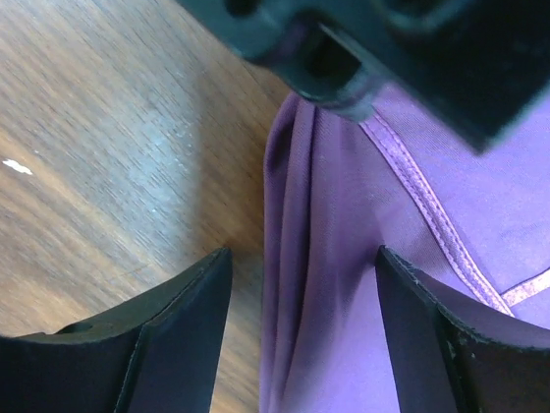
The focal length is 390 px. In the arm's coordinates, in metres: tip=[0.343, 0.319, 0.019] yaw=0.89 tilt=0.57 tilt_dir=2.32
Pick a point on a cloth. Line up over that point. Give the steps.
Cloth: at (509, 225)
Where the gripper would land: (302, 255)
Offset right in the picture ≈ 0.085 m
Offset up in the picture ≈ 0.010 m
Picture right, in the arm's axes = (cos(yaw), sin(yaw)) = (cos(0.89), sin(0.89)) = (0.629, 0.777)
Picture up, in the arm's axes = (-sin(yaw), cos(yaw)) = (-0.777, 0.629)
Move = offset right × picture right + offset up × picture up = 0.085 × (0.629, 0.777) + 0.010 × (-0.777, 0.629) = (0.046, 0.072) m
New position = tip + move = (0.343, 0.319) + (0.046, 0.072) = (0.389, 0.391) m
Length of the move = √(0.046² + 0.072²) = 0.085 m
Lined up to begin with (within 0.02 m)? 0.085 ≥ 0.02, so no
